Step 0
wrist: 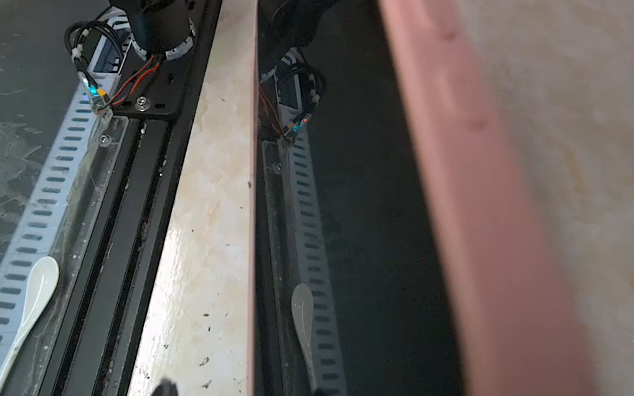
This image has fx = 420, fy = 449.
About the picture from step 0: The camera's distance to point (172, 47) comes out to 0.41m.
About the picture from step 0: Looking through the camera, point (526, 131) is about 0.42m away.
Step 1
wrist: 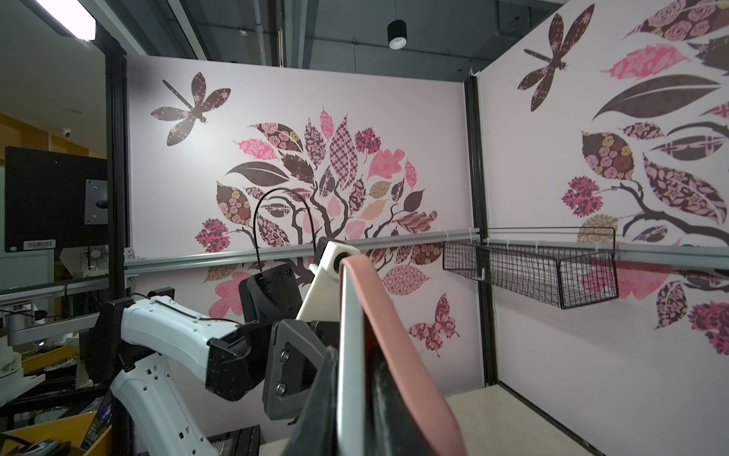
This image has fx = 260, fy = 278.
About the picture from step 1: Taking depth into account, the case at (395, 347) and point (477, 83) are 1.00m apart.
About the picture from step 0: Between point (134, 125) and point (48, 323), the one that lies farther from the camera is point (134, 125).
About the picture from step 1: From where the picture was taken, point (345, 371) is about 0.07m away.
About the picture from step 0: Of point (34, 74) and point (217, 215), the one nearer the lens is point (217, 215).
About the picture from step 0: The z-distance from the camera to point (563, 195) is 0.39m.
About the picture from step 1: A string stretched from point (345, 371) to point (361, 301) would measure 0.02m.
